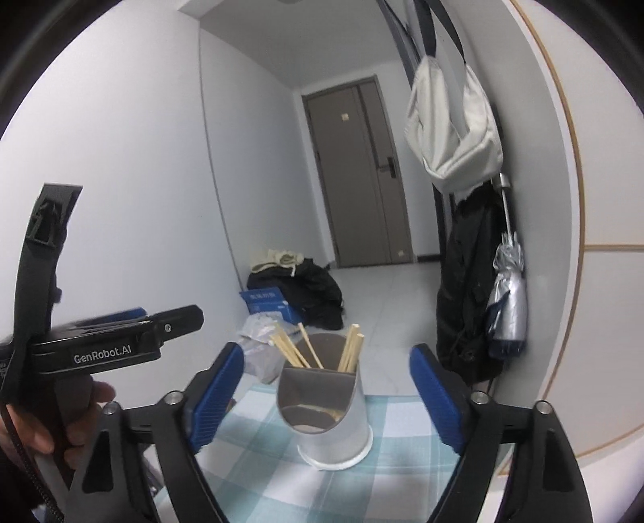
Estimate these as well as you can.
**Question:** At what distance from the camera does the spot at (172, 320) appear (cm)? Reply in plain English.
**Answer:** From the look of it, the spot at (172, 320) is 13.4 cm from the camera.

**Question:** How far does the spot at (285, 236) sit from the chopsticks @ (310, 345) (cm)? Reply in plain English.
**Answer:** Between the chopsticks @ (310, 345) and the spot at (285, 236), the distance is 175.8 cm.

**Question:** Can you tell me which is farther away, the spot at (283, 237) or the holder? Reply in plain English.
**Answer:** For the spot at (283, 237) versus the holder, the deeper object is the spot at (283, 237).

